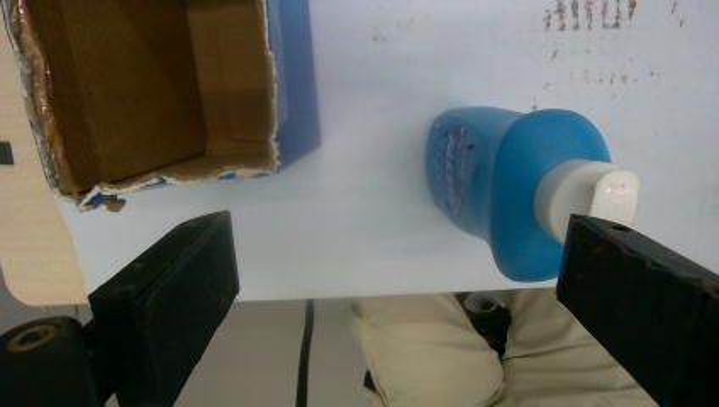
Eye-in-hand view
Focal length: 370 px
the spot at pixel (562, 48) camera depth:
29 cm
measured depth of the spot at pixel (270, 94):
14 cm
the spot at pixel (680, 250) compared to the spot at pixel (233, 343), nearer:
the spot at pixel (680, 250)
